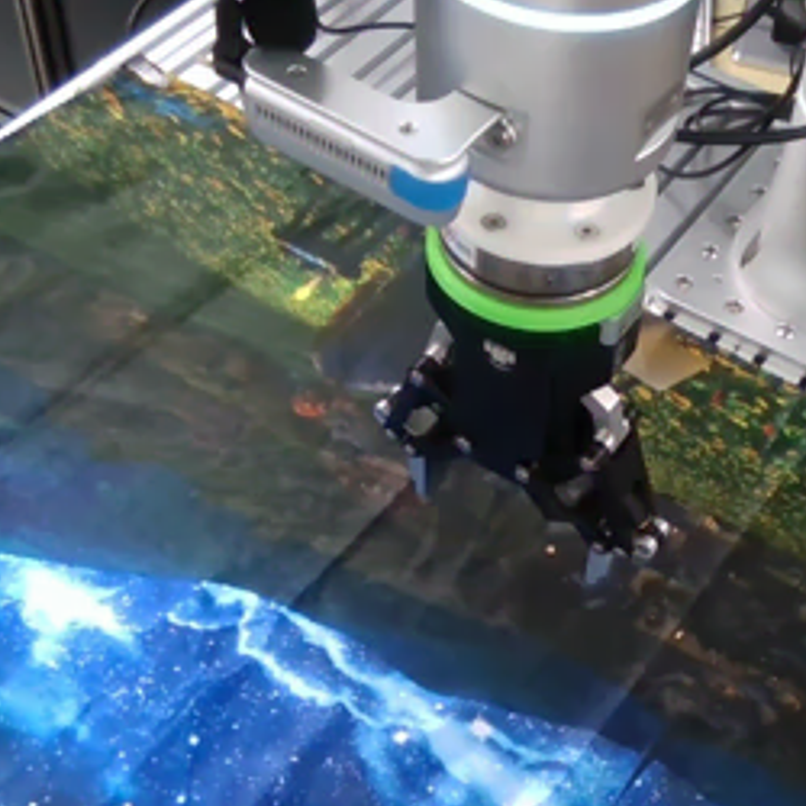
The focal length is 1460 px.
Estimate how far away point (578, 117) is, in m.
0.50
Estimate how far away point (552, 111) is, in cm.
49.6
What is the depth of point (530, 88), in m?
0.49
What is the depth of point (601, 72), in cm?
49.0
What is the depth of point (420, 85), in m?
0.53
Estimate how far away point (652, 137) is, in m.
0.53
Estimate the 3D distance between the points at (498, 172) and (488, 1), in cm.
6.1
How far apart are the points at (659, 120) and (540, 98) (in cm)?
5.2
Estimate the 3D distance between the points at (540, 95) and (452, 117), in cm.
3.9
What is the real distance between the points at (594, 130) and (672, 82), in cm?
3.5
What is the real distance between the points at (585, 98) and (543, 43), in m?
0.03
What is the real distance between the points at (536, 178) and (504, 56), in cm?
4.9
